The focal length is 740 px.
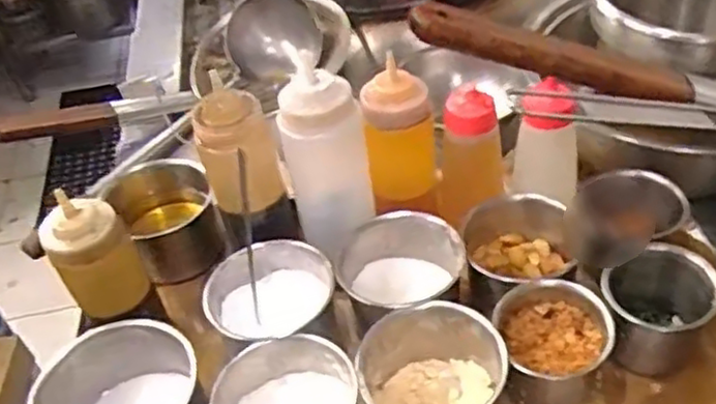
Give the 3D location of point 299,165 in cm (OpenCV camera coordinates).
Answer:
(-5.3, -3.3, 70.4)

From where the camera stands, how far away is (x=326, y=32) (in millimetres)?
1116

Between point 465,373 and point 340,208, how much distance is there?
214 mm

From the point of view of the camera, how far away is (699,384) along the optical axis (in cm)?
64.1

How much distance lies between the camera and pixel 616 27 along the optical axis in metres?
0.79

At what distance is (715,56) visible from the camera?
2.422 feet

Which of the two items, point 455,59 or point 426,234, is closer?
point 426,234

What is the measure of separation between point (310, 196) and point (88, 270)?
0.24m

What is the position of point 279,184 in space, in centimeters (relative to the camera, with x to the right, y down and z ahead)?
(-7.5, -1.5, 73.4)

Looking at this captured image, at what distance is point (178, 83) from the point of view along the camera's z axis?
1116mm

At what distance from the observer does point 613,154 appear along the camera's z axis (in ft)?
2.51

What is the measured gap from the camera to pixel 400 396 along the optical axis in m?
0.67

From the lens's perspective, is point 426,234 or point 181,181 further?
point 181,181

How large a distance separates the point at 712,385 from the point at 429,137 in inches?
13.68

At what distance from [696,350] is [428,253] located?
27.5 centimetres

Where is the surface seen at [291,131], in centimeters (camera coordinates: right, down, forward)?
(-5.8, -6.1, 66.7)

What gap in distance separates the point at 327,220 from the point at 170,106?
360 mm

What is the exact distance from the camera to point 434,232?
28.67 inches

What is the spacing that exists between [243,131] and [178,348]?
8.16 inches

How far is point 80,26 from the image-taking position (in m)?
2.35
